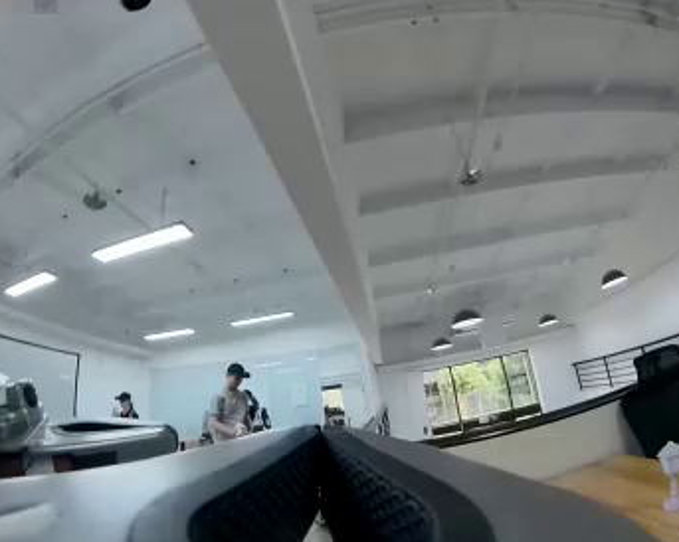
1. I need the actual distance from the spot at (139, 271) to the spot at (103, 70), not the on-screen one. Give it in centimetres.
381.4 centimetres
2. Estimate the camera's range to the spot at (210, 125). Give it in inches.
99.6 inches
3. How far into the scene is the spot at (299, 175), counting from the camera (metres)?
1.256 metres
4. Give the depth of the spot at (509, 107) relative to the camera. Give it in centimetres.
254.7 centimetres
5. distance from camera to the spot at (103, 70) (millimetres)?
1570 millimetres
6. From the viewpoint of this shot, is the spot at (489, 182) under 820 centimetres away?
yes
